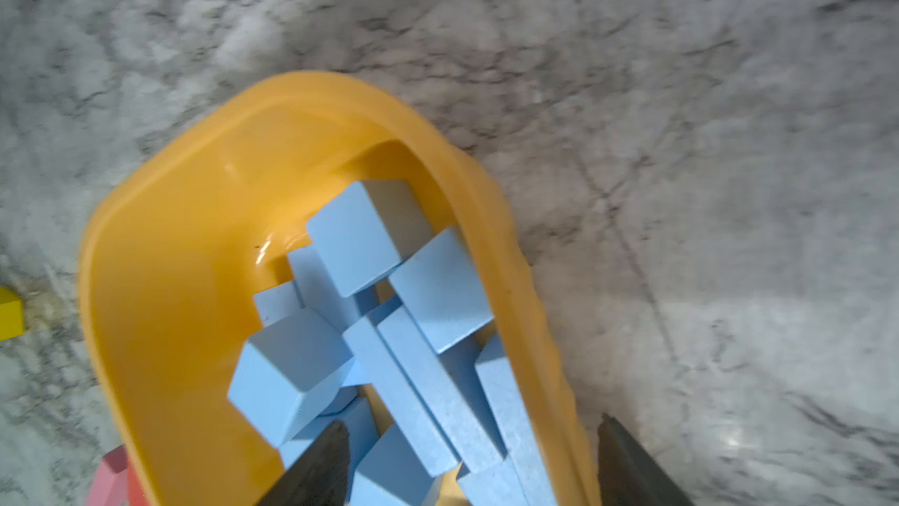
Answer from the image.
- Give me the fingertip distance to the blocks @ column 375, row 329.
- 2 in
